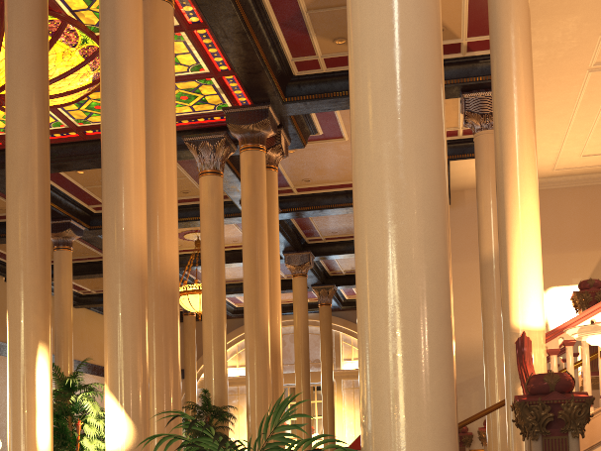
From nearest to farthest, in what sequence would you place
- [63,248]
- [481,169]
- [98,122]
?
[481,169], [98,122], [63,248]

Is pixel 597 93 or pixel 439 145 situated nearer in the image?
pixel 439 145

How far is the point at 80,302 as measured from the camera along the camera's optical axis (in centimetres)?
2563

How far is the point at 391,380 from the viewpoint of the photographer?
2.92m

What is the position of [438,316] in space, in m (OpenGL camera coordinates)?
(0.48, -0.31, -2.99)

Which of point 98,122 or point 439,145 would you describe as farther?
point 98,122

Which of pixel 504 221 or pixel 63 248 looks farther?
pixel 63 248

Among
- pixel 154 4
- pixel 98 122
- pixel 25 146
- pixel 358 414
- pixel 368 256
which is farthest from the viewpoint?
pixel 358 414

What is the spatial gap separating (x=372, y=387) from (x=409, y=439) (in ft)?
0.76

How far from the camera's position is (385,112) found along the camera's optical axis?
317 cm

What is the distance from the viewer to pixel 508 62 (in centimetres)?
762

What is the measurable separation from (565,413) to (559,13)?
7096 mm

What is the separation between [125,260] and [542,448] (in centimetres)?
357

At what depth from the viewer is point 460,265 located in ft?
56.5

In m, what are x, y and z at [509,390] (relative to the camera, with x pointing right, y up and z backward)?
(1.75, -1.34, -6.98)

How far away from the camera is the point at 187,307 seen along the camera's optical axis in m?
19.1

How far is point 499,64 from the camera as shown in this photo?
767 centimetres

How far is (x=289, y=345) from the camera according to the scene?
28.7 m

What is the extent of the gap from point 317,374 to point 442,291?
25658 millimetres

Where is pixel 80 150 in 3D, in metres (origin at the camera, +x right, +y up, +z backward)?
(-3.43, 1.12, -13.96)

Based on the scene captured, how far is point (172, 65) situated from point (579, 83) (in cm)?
695

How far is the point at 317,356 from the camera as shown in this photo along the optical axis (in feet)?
93.3

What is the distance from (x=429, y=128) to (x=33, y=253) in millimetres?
4742
